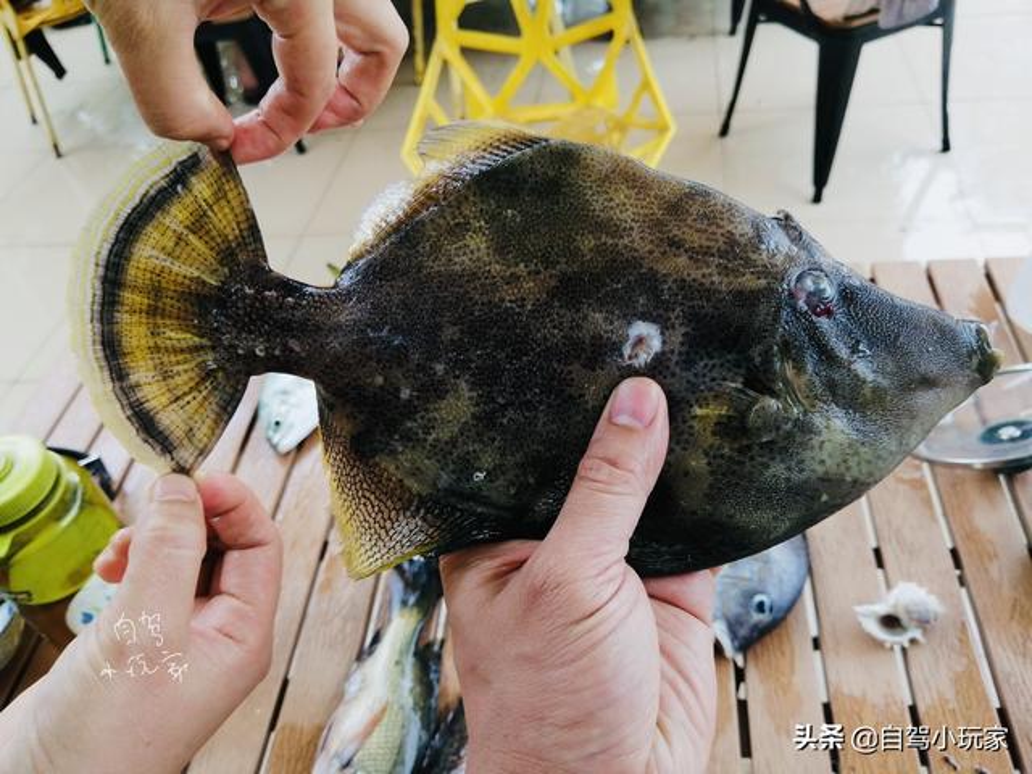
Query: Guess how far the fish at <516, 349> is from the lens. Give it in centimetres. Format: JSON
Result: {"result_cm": 41}
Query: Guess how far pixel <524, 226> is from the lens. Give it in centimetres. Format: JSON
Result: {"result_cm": 41}
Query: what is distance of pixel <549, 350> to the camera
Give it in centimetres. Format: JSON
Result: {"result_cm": 41}
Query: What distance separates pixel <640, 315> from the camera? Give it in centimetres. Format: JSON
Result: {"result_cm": 41}
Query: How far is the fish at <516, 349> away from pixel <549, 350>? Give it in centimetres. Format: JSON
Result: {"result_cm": 1}
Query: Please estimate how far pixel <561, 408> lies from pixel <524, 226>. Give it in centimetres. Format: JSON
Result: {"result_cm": 6}
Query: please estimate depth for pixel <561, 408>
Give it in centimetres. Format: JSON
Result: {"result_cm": 42}
